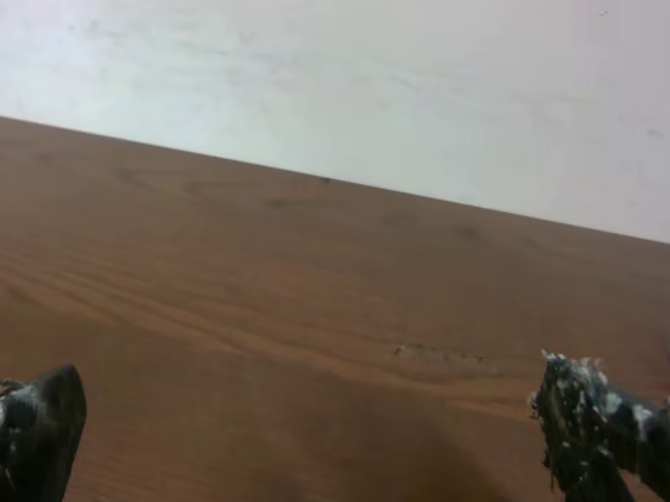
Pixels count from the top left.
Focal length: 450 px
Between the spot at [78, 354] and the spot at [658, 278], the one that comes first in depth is the spot at [78, 354].
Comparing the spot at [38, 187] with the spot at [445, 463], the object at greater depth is the spot at [38, 187].
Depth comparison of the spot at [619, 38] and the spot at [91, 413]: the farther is the spot at [619, 38].
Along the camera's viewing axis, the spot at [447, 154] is 58 centimetres out.
